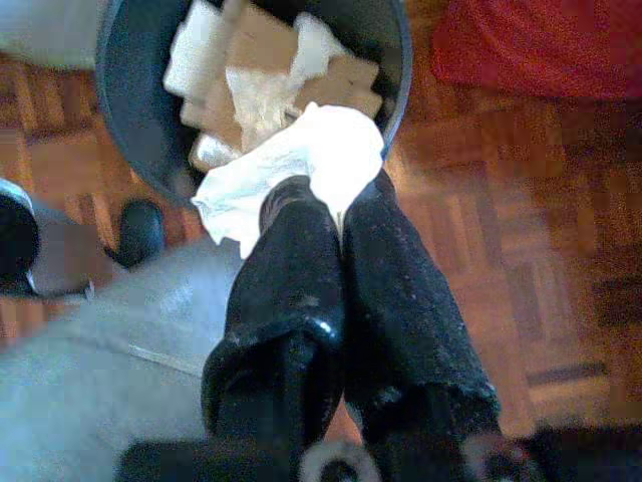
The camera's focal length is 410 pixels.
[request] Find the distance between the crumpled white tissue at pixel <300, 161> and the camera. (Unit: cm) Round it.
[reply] approx. 9 cm
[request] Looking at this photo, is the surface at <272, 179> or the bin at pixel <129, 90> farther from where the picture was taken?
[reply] the bin at pixel <129, 90>
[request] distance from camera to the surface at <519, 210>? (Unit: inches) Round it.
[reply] approx. 24 in
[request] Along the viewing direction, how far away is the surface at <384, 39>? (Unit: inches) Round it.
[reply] approx. 15 in
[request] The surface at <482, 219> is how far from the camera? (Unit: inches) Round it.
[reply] approx. 24 in
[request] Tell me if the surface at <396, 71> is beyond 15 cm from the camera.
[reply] yep
